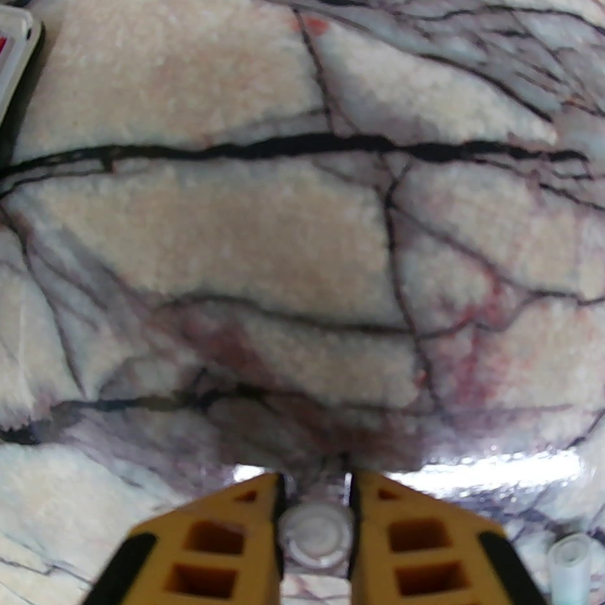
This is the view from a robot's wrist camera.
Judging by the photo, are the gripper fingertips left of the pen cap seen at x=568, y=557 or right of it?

left

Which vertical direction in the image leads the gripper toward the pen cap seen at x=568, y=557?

down

